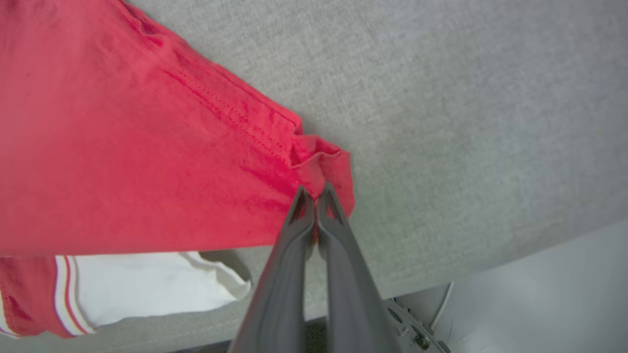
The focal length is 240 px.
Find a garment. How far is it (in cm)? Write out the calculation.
Pixel: (158, 161)
Endpoints: (176, 36), (176, 250)
Size in pixels = 250 − 36 = 214 px
True size ≈ 12.6 cm
Distance from the camera = focal length × true size ÷ size in pixels = 240 × 12.6 ÷ 214 = 14.1 cm
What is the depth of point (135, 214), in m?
0.143
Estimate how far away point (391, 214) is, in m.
0.127
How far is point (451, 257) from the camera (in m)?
0.125
